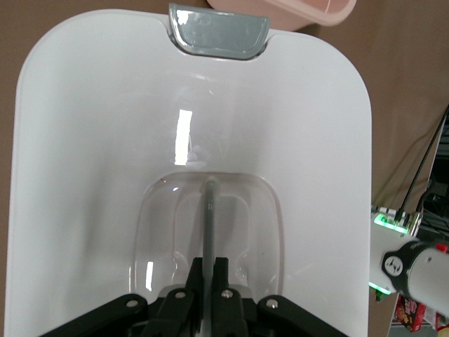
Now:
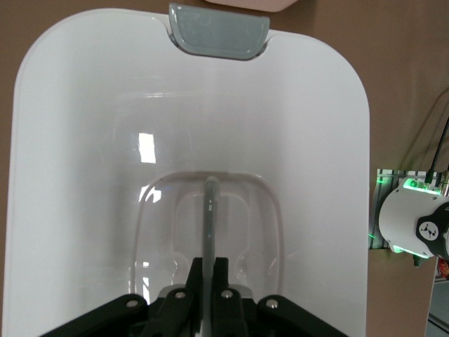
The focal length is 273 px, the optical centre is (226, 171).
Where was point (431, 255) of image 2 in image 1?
[393, 290]
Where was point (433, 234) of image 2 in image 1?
[397, 269]
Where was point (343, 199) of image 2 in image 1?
[326, 205]
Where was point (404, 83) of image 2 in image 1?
[385, 125]
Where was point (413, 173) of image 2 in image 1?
[384, 210]
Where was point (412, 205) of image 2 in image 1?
[380, 239]
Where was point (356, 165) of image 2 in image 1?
[342, 173]
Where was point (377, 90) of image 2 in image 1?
hidden
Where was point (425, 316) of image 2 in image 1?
out of view
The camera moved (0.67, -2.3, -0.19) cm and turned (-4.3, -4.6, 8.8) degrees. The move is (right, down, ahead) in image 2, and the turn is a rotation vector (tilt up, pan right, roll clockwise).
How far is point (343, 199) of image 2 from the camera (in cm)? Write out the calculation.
Match in image 1: (326, 205)
Lens distortion: small
Without the rotation = (326, 205) rotated by (4.3, 4.6, -8.8) degrees = (354, 167)
Shift in y = 167 - 199 = -32 px
Pixels from centre = 167 - 171 = -4 px
Depth = (focal length × move down - pixels from centre × move ahead) / shift = (273 × (-2.3) - (-4) × (-0.19)) / (-32) = (-627.9 - 0.76) / (-32) = -628.66 / (-32) = 19.6 cm
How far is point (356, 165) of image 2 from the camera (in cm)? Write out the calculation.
Match in image 1: (342, 173)
Lens distortion: small
Without the rotation = (342, 173) rotated by (4.3, 4.6, -8.8) degrees = (367, 132)
Shift in y = 132 - 165 = -33 px
Pixels from centre = 132 - 171 = -39 px
Depth = (focal length × move down - pixels from centre × move ahead) / shift = (273 × (-2.3) - (-39) × (-0.19)) / (-33) = (-627.9 - 7.41) / (-33) = -635.31 / (-33) = 19.3 cm
